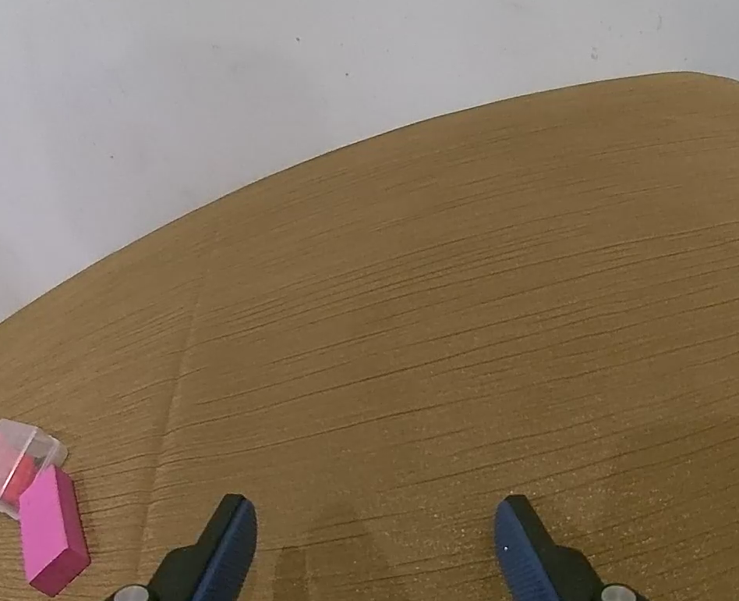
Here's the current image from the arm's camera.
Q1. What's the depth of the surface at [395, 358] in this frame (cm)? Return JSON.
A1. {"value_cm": 19.6}

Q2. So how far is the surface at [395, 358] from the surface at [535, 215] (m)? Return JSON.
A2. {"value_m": 0.116}

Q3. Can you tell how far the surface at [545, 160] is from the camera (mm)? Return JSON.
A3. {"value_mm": 291}

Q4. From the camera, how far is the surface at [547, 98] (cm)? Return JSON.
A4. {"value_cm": 38.6}

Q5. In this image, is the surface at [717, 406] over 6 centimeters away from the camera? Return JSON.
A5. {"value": true}

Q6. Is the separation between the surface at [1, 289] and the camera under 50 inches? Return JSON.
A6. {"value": true}

